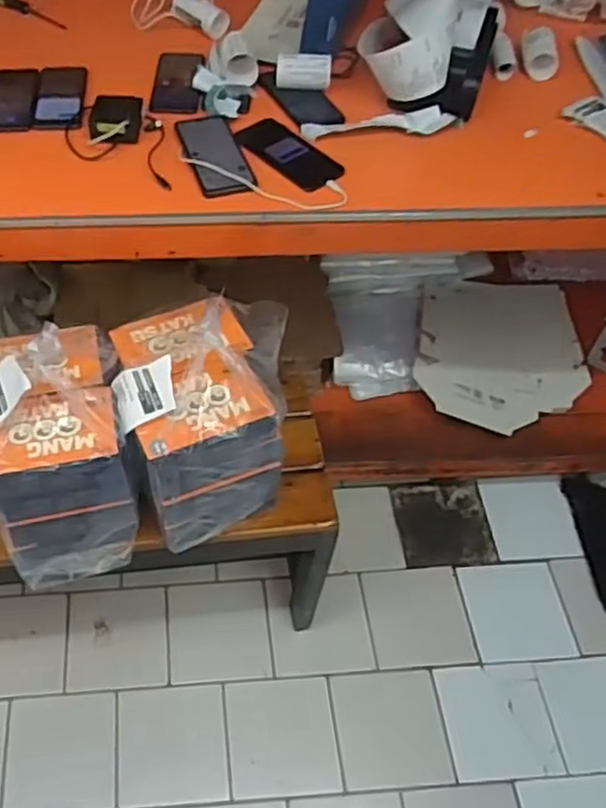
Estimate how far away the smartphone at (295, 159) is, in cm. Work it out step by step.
Edge pixels: (252, 125), (334, 181)
Physical size parallel to the image plane ~ 14.2 cm
Size in pixels = sqrt((334 - 252)**2 + (181 - 125)**2) = 99 px
Focal length ~ 700 px
Distance from the camera = focal length * physical size / size in pixels = 700 * 14.2 / 99 = 100.4 cm
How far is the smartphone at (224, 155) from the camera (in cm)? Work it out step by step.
Edge pixels: (196, 118), (233, 194)
Physical size parallel to the image plane ~ 11.9 cm
Size in pixels = sqrt((233 - 196)**2 + (194 - 118)**2) = 85 px
Distance from the camera = focal length * physical size / size in pixels = 700 * 11.9 / 85 = 98.0 cm
